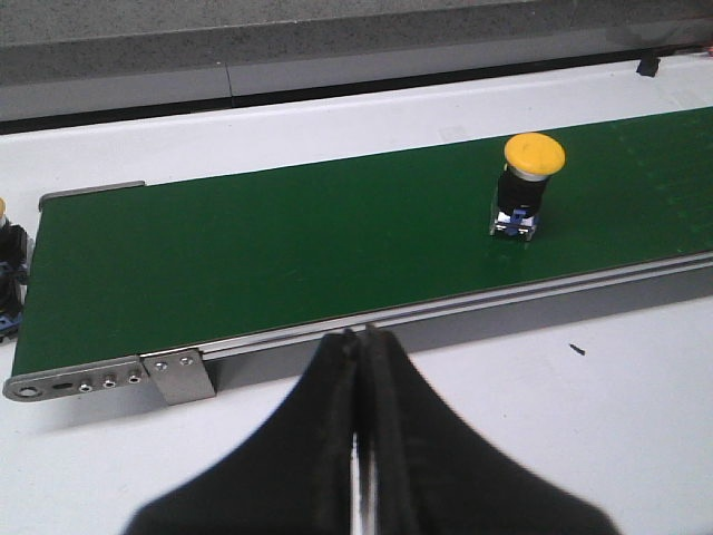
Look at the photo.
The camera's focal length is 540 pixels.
Euclidean distance the spot at pixel (396, 460) to the spot at pixel (568, 399) (cm):
37
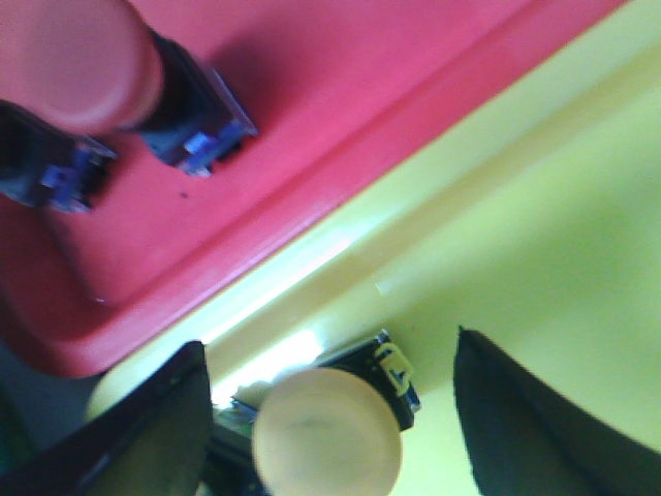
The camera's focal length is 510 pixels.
Euclidean distance the spot at pixel (564, 243) to the spot at pixel (220, 68) (cm):
15
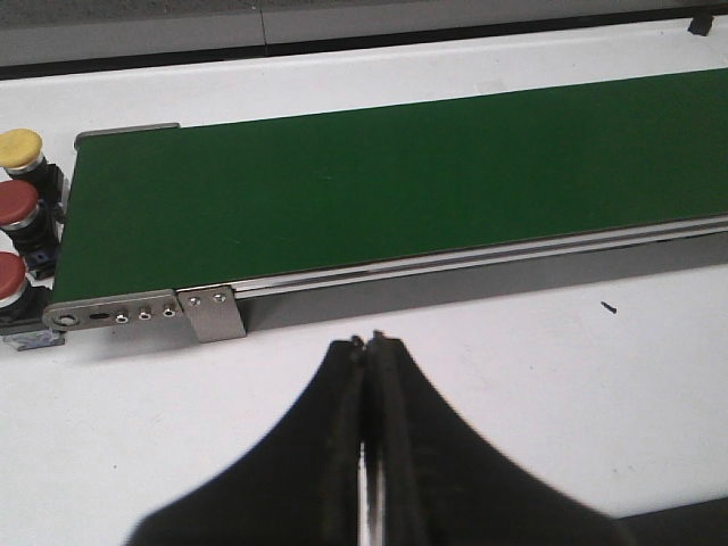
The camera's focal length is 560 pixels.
Euclidean distance the spot at pixel (184, 226) to the spot at pixel (342, 123) (cm):
15
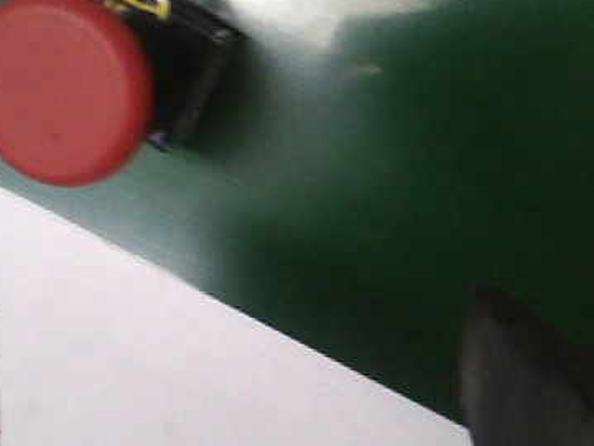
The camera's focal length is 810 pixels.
Euclidean distance the spot at pixel (431, 127) to the spot at pixel (194, 218) (cm):
7
